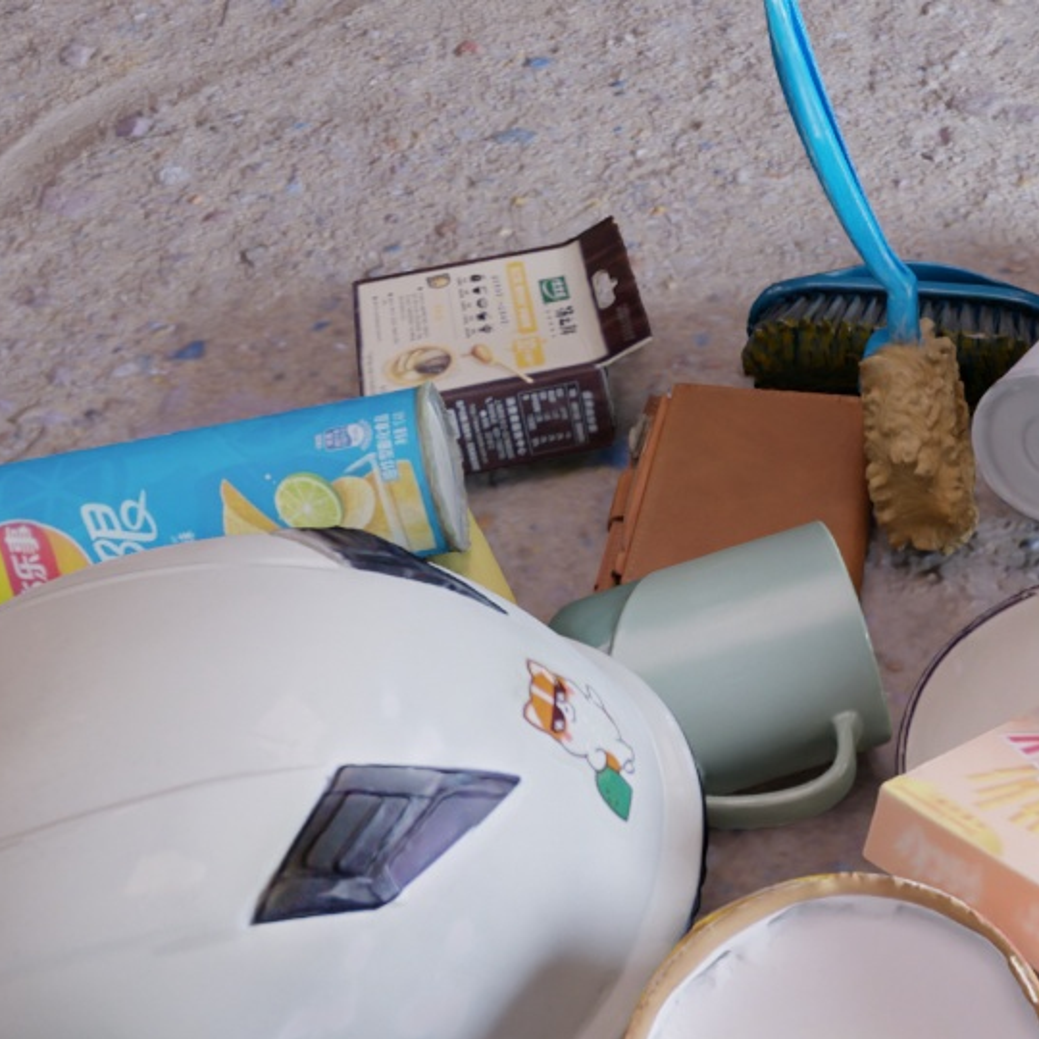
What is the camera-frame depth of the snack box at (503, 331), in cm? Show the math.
Opposite edges: (361, 391), (648, 319)
Physical size across the line of sight ≈ 13.0 cm
Size in the image = √((648 - 361)² + (391 - 319)²) = 296 px
Focal length ≈ 1770 px
Depth = focal length × physical size / size in the image = 1770 × 13.0 / 296 = 77.7 cm
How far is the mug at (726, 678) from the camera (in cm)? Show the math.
Opposite edges: (550, 626), (831, 532)
Physical size across the line of sight ≈ 10.3 cm
Size in the image = √((831 - 550)² + (626 - 532)²) = 296 px
Depth = focal length × physical size / size in the image = 1770 × 10.3 / 296 = 61.6 cm
